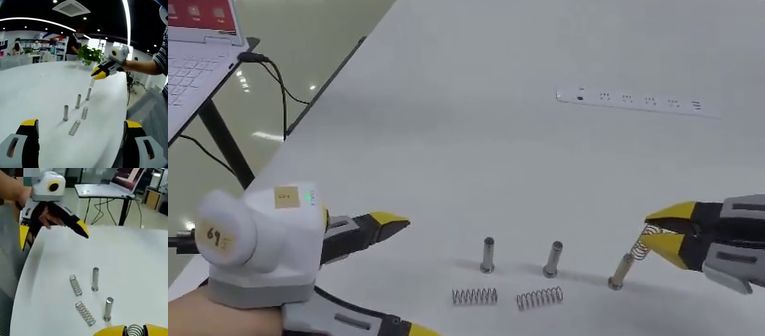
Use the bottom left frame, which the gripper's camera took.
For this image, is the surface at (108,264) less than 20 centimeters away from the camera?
no

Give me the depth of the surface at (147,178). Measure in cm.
487.0 centimeters

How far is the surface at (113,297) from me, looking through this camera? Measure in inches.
10.6 inches

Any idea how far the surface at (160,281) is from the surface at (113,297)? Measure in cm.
14.4 centimeters

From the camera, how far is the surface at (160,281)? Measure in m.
0.307 meters

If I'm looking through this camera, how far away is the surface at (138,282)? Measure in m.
0.309 meters

